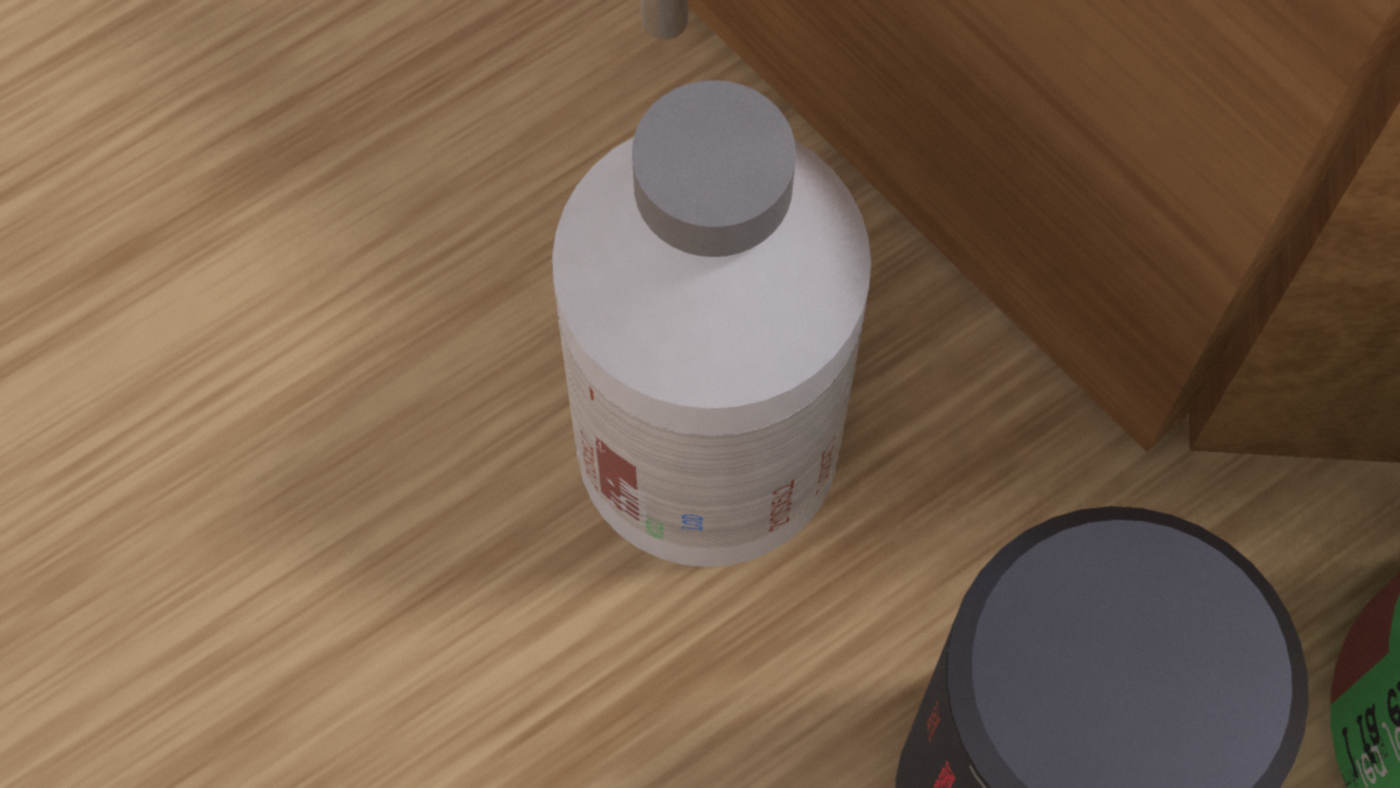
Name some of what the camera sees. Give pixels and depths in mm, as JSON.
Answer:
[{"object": "bottle", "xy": [710, 326], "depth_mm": 434}]

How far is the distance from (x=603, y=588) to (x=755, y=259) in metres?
0.140

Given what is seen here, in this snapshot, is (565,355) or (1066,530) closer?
(1066,530)

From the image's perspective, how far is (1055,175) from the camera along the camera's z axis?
0.493 m

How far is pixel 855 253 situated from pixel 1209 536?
8.9 cm

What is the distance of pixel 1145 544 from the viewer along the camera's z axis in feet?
1.377

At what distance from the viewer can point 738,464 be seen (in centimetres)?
47.8

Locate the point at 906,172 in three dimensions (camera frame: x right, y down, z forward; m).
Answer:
(0.051, -0.054, 0.556)

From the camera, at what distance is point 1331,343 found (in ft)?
1.608

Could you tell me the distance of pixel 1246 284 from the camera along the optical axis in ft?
1.530

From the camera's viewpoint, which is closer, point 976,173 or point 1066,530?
point 1066,530

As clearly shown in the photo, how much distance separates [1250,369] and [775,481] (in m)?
0.110

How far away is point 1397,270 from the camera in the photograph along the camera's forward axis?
0.454 meters

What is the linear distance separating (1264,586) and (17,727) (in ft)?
0.949

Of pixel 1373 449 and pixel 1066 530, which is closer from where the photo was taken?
pixel 1066 530

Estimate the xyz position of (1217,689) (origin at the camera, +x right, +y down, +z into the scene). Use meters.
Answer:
(0.093, 0.053, 0.410)

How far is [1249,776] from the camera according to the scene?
404mm

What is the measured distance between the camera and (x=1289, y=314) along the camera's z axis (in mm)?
477
